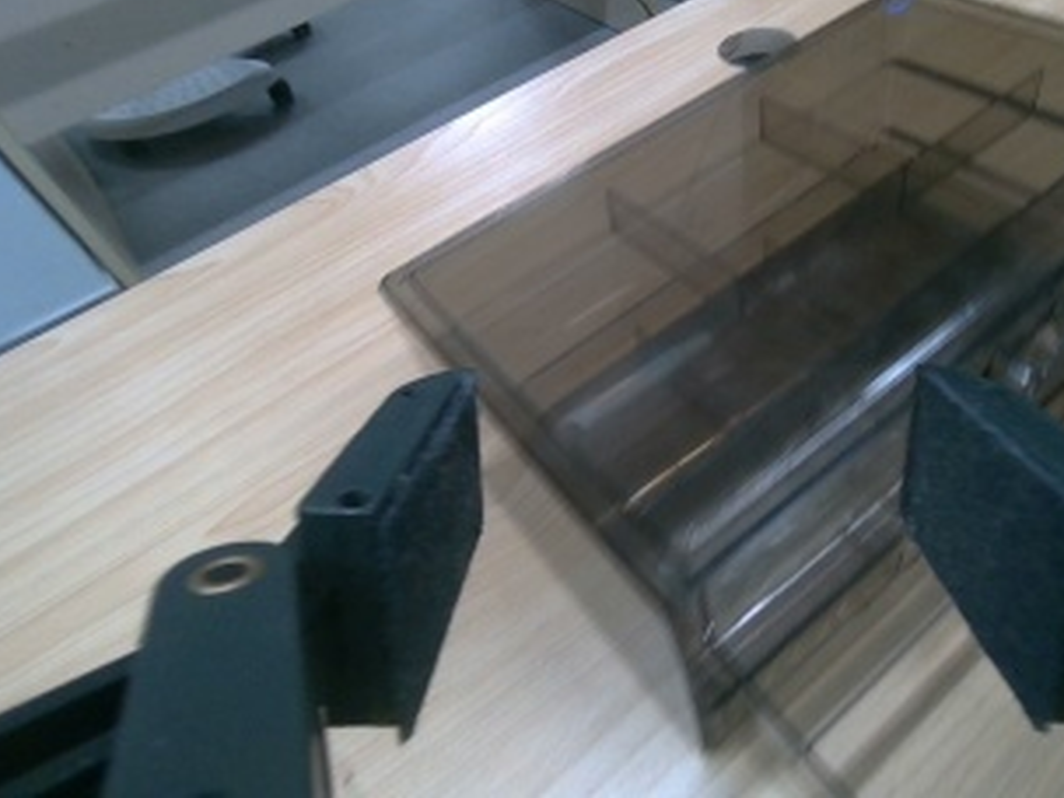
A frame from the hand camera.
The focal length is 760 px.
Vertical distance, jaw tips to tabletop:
0.15 m
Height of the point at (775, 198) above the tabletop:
0.09 m
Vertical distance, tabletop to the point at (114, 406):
0.00 m
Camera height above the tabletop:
0.24 m
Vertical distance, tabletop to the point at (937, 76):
0.07 m
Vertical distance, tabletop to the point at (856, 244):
0.09 m
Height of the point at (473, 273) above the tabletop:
0.09 m
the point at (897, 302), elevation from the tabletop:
0.09 m
